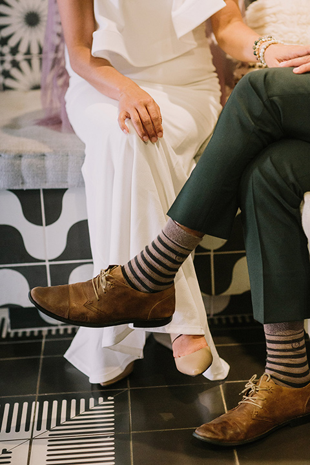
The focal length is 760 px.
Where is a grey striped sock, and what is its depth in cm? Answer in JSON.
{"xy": [160, 259], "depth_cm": 147.9}
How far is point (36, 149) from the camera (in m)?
1.810
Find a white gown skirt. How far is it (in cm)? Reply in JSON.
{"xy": [142, 196], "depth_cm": 157.3}
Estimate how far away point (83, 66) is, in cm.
175.0
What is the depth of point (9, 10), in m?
2.227
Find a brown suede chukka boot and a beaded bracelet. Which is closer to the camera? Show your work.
Brown suede chukka boot: pixel (105, 302), depth ≈ 150.1 cm
Beaded bracelet: pixel (263, 48), depth ≈ 172.1 cm
Depths: 150.1 < 172.1
Answer: brown suede chukka boot
